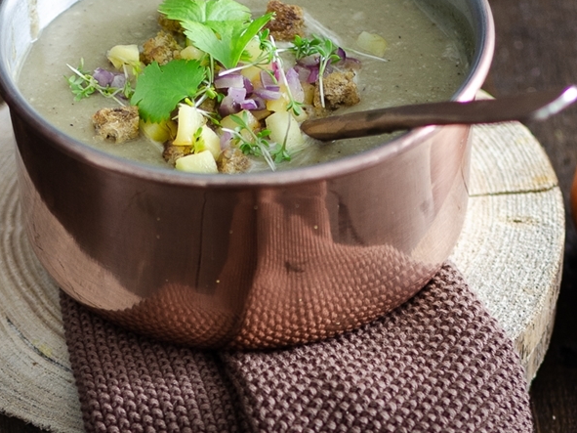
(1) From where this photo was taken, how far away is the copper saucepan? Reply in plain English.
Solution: The copper saucepan sits 53.8 cm from the camera.
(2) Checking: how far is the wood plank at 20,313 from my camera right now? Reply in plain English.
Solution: The z-distance from the camera to the wood plank at 20,313 is 61.5 cm.
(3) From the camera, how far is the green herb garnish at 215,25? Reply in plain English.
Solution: In camera coordinates, the green herb garnish at 215,25 has a depth of 59.8 cm.
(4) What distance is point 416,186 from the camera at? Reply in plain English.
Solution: Measured from the camera, point 416,186 is 55.8 cm away.
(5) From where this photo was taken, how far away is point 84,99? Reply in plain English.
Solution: The range from the camera to point 84,99 is 60.7 cm.
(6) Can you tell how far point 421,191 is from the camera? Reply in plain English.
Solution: Point 421,191 is at a depth of 56.1 cm.
